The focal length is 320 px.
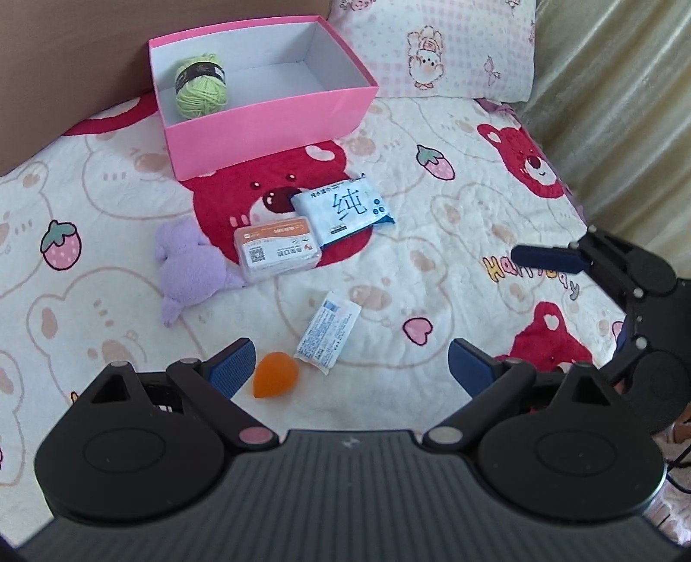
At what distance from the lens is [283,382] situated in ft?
0.989

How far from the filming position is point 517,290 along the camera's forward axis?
18.49 inches

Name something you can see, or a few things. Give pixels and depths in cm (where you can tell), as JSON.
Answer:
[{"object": "green yarn ball", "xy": [202, 87], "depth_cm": 35.2}, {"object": "pink open box", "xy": [277, 126], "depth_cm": 37.7}, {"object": "bear-print quilt", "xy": [432, 268], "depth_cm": 43.7}, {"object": "purple plush", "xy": [190, 268], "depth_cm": 30.9}, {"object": "curtain", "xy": [613, 108]}, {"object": "orange sponge", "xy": [275, 374], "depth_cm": 29.9}]

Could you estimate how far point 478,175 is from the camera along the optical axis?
549 millimetres

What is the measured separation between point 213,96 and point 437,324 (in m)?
0.423

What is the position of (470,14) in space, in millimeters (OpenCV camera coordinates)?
(267, -556, 508)

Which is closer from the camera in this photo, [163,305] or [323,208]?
[163,305]

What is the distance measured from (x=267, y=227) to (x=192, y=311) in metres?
0.127

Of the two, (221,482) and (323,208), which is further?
(323,208)

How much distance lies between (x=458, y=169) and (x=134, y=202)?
52.2cm

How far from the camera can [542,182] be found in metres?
0.611

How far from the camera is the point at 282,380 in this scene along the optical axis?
0.988 feet

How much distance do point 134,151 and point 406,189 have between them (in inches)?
16.31

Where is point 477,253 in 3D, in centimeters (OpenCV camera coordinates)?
(19.9, -2.1, 47.1)

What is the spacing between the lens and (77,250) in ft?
0.965

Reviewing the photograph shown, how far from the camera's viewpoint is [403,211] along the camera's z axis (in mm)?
463

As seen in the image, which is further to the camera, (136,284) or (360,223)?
(360,223)

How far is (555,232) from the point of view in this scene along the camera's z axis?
557mm
